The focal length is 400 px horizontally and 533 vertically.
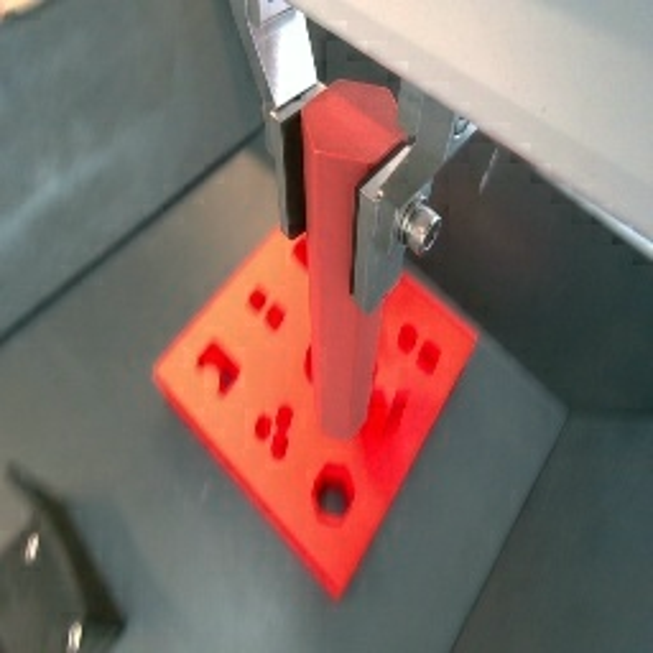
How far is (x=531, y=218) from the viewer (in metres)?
0.36

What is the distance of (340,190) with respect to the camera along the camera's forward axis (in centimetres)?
12.9

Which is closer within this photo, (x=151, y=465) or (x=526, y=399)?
(x=151, y=465)

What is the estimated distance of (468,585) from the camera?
0.36m

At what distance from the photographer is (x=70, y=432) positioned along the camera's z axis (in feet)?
1.34

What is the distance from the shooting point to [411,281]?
432 mm

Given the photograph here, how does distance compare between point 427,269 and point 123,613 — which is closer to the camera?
point 123,613

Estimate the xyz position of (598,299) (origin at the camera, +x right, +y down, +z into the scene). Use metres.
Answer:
(0.247, -0.018, 0.350)

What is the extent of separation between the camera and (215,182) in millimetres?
551

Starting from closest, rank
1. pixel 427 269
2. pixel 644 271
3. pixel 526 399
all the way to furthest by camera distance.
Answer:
1. pixel 644 271
2. pixel 526 399
3. pixel 427 269

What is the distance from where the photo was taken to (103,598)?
0.33 meters

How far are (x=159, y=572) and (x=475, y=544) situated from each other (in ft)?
0.96

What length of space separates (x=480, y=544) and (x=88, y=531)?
369mm

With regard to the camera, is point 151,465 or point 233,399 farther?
point 151,465

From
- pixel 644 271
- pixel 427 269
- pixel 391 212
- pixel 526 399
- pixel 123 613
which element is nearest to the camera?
pixel 391 212

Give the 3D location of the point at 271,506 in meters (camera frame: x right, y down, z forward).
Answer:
(-0.040, 0.114, 0.334)

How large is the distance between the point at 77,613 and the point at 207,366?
18.1 cm

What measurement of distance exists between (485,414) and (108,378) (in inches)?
16.11

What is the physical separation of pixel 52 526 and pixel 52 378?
15.5cm

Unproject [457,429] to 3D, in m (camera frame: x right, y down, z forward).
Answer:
(0.146, 0.082, 0.417)

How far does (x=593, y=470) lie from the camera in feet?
1.19

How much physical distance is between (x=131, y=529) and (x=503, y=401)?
39.0cm

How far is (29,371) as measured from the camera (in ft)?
1.42
